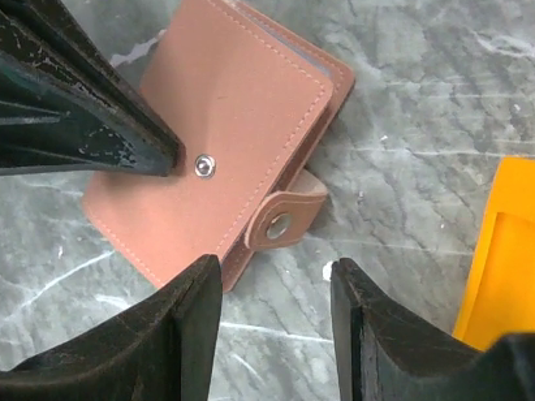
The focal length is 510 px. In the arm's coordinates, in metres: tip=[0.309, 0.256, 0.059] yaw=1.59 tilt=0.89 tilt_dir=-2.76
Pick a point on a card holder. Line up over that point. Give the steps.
Card holder: at (249, 95)
Spot straight below the gripper: (339, 239)
Offset right in the image: about -0.024 m
Offset up in the image: about 0.051 m
Image right, in the arm's axes = (cos(yaw), sin(yaw)) = (cos(1.59), sin(1.59)) = (-0.019, 1.000)
Image up, in the arm's axes = (-sin(yaw), cos(yaw)) = (-1.000, -0.019)
Move = offset right * image right + offset up * image up = -0.024 * (-0.019, 1.000) + 0.051 * (-1.000, -0.019) = (-0.051, -0.025) m
Goal = tip + move = (0.309, 0.256) + (-0.051, -0.025) = (0.258, 0.231) m
Distance to move = sqrt((-0.051)^2 + (-0.025)^2) = 0.057 m
Lined up already (within 0.02 m)? 0.057 >= 0.02, so no
